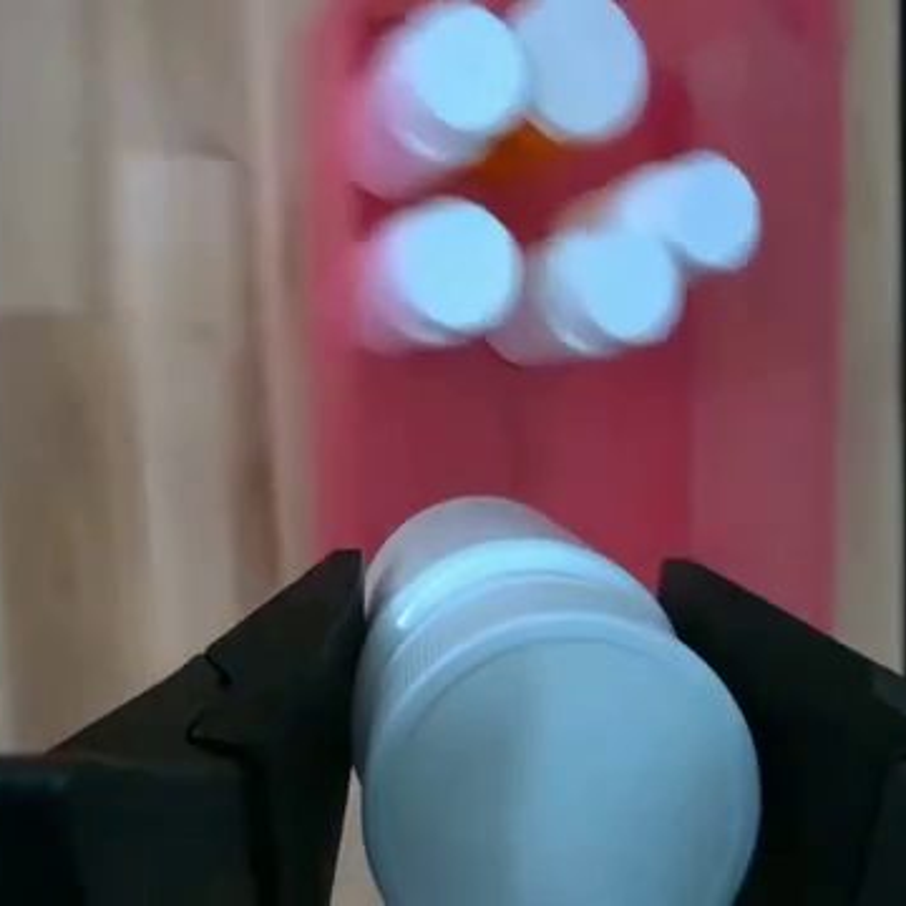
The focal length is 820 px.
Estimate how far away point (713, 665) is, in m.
0.086
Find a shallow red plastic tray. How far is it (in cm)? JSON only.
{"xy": [665, 449], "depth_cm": 34.9}
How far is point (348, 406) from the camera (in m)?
0.292
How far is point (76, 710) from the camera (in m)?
0.259
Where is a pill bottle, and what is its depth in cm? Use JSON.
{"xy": [441, 101], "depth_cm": 22.3}
